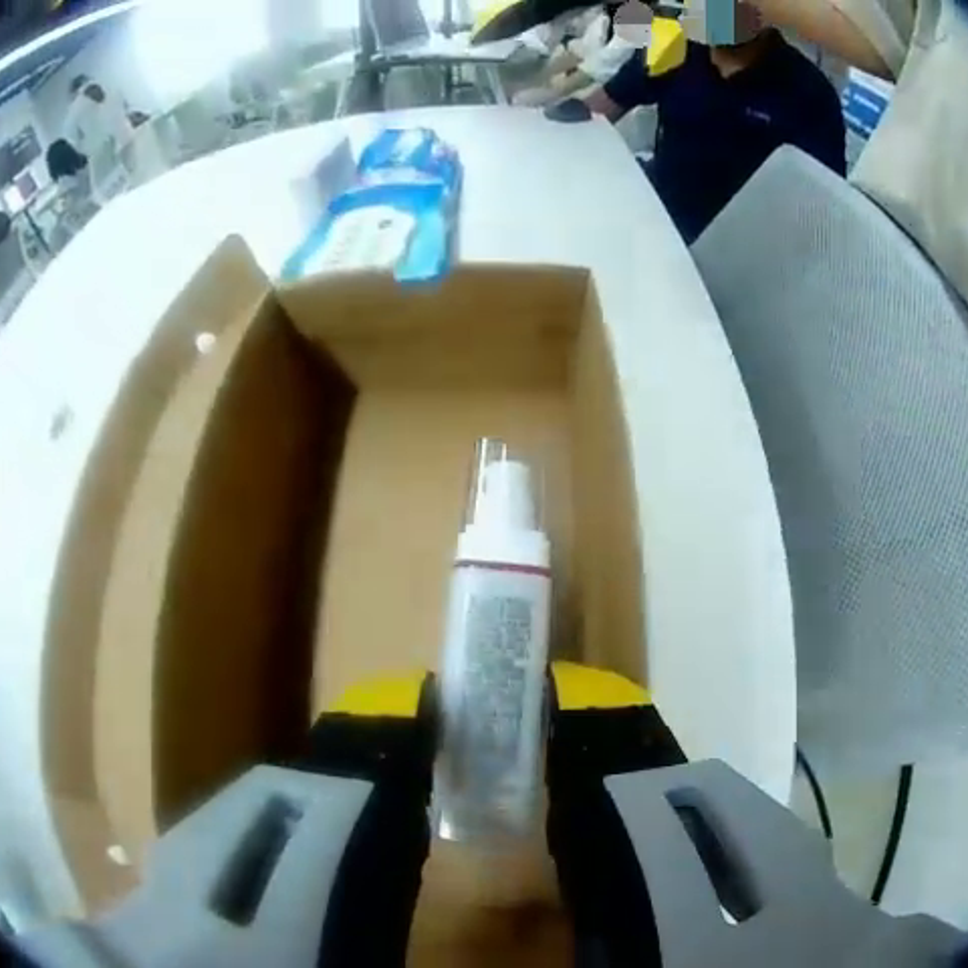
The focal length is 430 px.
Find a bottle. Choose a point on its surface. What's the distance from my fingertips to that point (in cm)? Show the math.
Where the fingertips would meet: pixel (480, 644), depth ≈ 12.4 cm
Bottle: pixel (495, 644), depth ≈ 10.2 cm
Ahead = object depth - fingertip depth = 10.2 - 12.4 = -2.2 cm
Right of the fingertips ≈ 0.4 cm
Down from the fingertips ≈ -0.9 cm
Straight-line distance = √(ahead² + right² + down²) = √((-2.2)² + 0.4² + (-0.9)²) = 2.4 cm
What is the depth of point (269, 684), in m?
0.16
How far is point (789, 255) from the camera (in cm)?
24.1
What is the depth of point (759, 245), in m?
0.27
